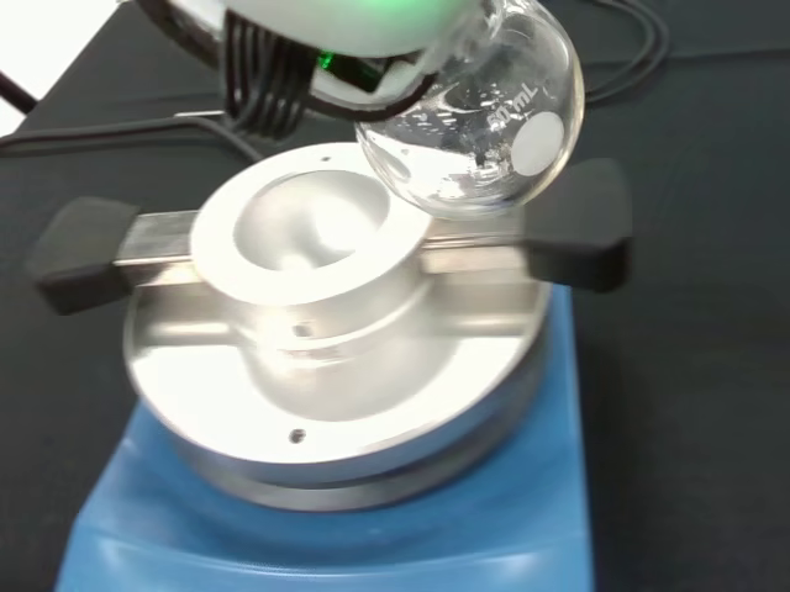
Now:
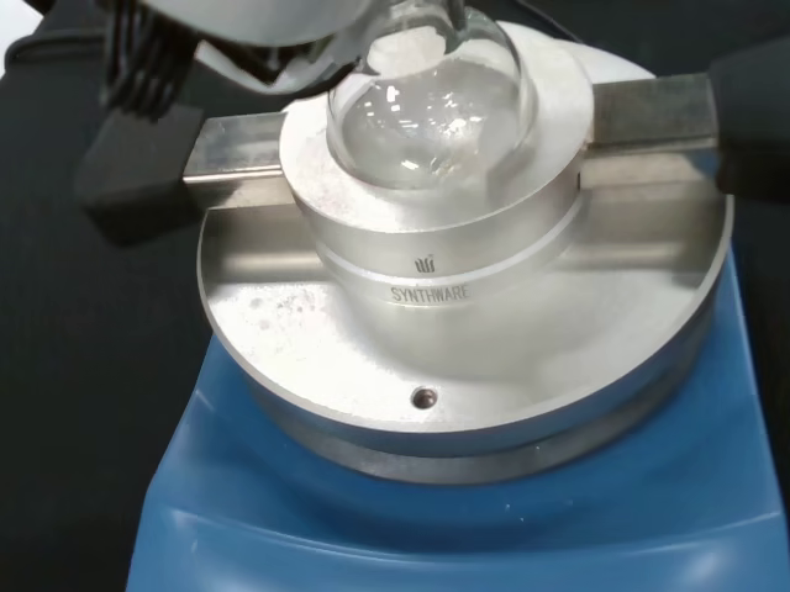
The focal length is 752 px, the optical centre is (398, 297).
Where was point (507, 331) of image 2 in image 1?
[370, 383]
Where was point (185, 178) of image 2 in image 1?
[115, 261]
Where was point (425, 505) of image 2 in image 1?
[306, 529]
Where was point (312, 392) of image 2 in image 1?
[211, 434]
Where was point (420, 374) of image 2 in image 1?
[298, 418]
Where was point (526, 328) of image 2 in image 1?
[384, 380]
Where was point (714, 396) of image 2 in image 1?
[543, 437]
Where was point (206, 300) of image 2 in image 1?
[130, 359]
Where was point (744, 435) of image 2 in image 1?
[563, 468]
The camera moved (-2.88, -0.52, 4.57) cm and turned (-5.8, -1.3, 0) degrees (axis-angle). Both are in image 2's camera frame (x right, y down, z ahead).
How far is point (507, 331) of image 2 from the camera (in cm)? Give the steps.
Same point in image 1: (370, 383)
Lens distortion: small
Without the rotation = (370, 383) rotated by (5.8, 1.3, 0) degrees = (387, 306)
Shift in x = 387 - 507 = -120 px
Pixels from centre = 387 - 398 = -11 px
Depth = (focal length * move right - pixels from centre * move ahead) / shift = (752 * (-2.88) - (-11) * 4.57) / (-120) = (-2165.76 - (-50.27)) / (-120) = -2115.49 / (-120) = 17.6 cm
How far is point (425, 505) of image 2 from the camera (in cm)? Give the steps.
Same point in image 1: (306, 529)
Lens distortion: small
Without the rotation = (306, 529) rotated by (5.8, 1.3, 0) degrees = (325, 447)
Shift in x = 325 - 425 = -100 px
Pixels from centre = 325 - 398 = -73 px
Depth = (focal length * move right - pixels from centre * move ahead) / shift = (752 * (-2.88) - (-73) * 4.57) / (-100) = (-2165.76 - (-333.61)) / (-100) = -1832.15 / (-100) = 18.3 cm
